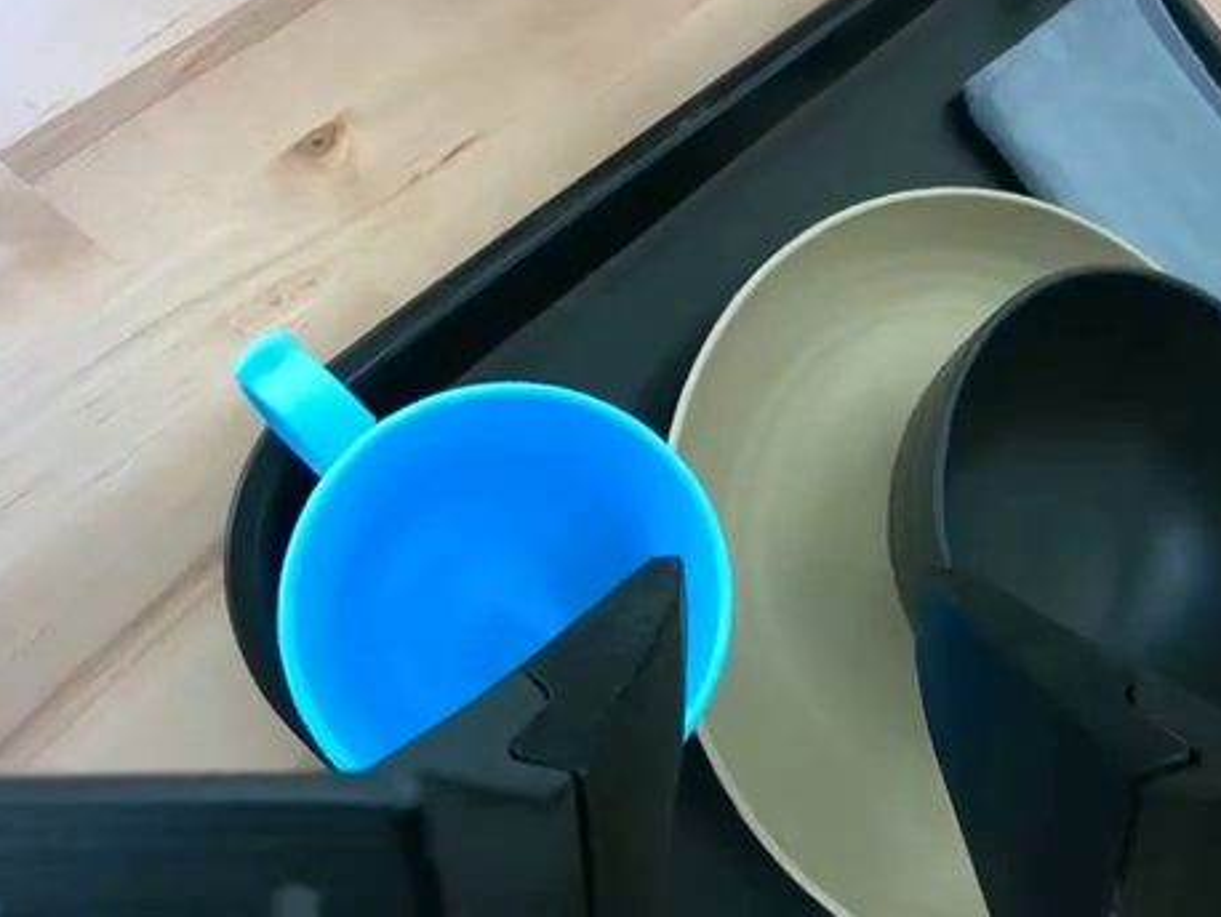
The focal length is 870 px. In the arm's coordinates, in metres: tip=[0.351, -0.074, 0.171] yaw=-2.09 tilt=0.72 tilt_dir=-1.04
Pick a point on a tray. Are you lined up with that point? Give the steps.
Tray: at (745, 118)
Where the gripper would land if lowered vertically: (533, 647)
Gap right in the image ~ 0.063 m
Gap up in the image ~ 0.190 m
Image right, in the arm's axes = (cos(yaw), sin(yaw)) = (cos(-2.09), sin(-2.09)) = (-0.496, -0.868)
Image up, in the arm's axes = (-sin(yaw), cos(yaw)) = (0.868, -0.496)
Move = gap right * image right + gap up * image up = 0.063 * (-0.496, -0.868) + 0.190 * (0.868, -0.496) = (0.134, -0.149) m
Goal = tip + move = (0.351, -0.074) + (0.134, -0.149) = (0.485, -0.223) m
Distance to move = sqrt(0.134**2 + (-0.149)**2) = 0.200 m
Lined up (within 0.02 m)? 0.200 >= 0.02, so no
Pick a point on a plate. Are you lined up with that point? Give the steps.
Plate: at (795, 331)
Where the gripper would land if lowered vertically: (533, 647)
Gap right in the image ~ 0.077 m
Gap up in the image ~ 0.104 m
Image right, in the arm's axes = (cos(yaw), sin(yaw)) = (cos(-2.09), sin(-2.09)) = (-0.496, -0.868)
Image up, in the arm's axes = (-sin(yaw), cos(yaw)) = (0.868, -0.496)
Move = gap right * image right + gap up * image up = 0.077 * (-0.496, -0.868) + 0.104 * (0.868, -0.496) = (0.052, -0.118) m
Goal = tip + move = (0.351, -0.074) + (0.052, -0.118) = (0.403, -0.192) m
Distance to move = sqrt(0.052**2 + (-0.118)**2) = 0.129 m
Lined up (within 0.02 m)? 0.129 >= 0.02, so no
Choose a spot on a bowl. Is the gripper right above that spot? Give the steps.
Bowl: at (1145, 491)
Where the gripper would land if lowered vertically: (533, 647)
Gap right in the image ~ 0.223 m
Gap up in the image ~ 0.059 m
Image right, in the arm's axes = (cos(yaw), sin(yaw)) = (cos(-2.09), sin(-2.09)) = (-0.496, -0.868)
Image up, in the arm's axes = (-sin(yaw), cos(yaw)) = (0.868, -0.496)
Move = gap right * image right + gap up * image up = 0.223 * (-0.496, -0.868) + 0.059 * (0.868, -0.496) = (-0.059, -0.223) m
Goal = tip + move = (0.351, -0.074) + (-0.059, -0.223) = (0.292, -0.297) m
Distance to move = sqrt((-0.059)**2 + (-0.223)**2) = 0.231 m
Lined up (within 0.02 m)? 0.231 >= 0.02, so no
